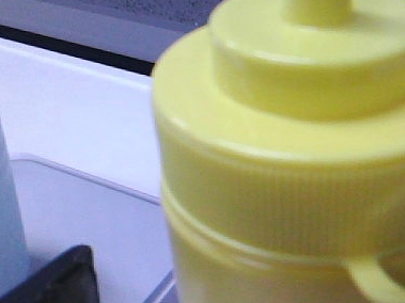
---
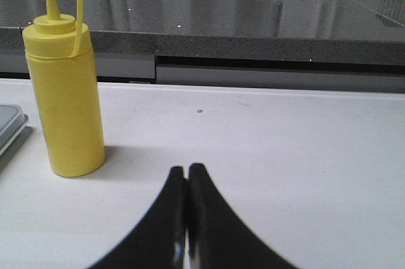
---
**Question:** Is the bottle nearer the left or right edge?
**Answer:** left

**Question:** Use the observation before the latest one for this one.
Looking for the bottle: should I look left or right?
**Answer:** right

